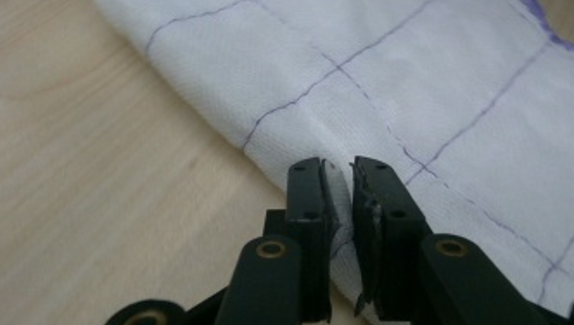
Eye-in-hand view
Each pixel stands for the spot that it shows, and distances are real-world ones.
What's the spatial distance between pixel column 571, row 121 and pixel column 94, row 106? 15.9 cm.
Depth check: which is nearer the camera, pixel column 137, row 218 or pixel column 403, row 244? Pixel column 403, row 244.
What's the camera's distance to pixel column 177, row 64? 11.1 cm.
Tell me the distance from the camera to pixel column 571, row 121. 12.2 cm.
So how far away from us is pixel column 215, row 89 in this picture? 10.7 cm.
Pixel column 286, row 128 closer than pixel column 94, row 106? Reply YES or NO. YES.
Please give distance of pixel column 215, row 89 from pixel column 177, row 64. 1.5 cm.
